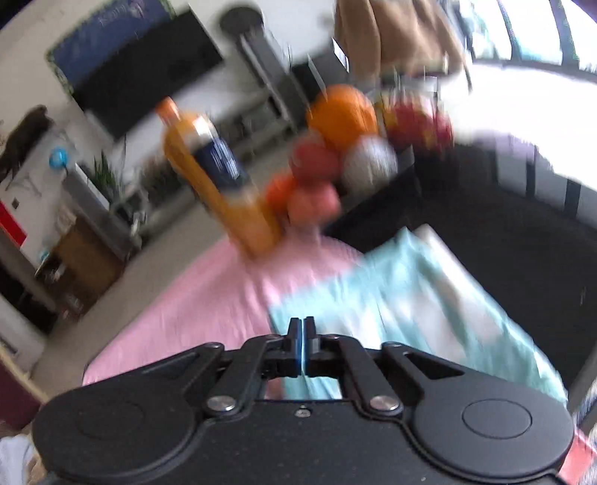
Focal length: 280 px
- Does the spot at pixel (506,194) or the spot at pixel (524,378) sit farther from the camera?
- The spot at pixel (506,194).
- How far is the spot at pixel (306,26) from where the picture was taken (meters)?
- ~1.84 metres.
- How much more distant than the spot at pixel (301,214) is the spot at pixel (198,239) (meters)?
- ~1.24 metres.
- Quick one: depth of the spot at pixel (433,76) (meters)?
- ~1.77 metres.
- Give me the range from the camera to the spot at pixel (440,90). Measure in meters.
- ~1.59 metres.
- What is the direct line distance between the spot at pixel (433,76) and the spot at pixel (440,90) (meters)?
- ~0.33 metres.
